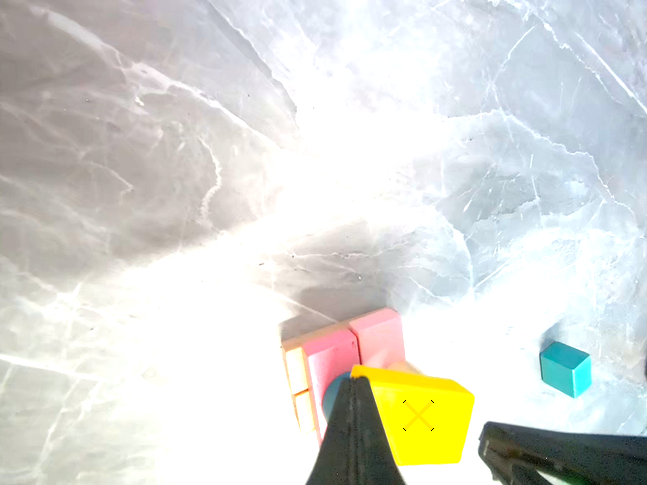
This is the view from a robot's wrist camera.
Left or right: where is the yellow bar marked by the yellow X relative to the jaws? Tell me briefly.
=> The yellow bar marked by the yellow X? right.
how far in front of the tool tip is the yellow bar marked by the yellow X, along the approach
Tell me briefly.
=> Around 0.01m forward.
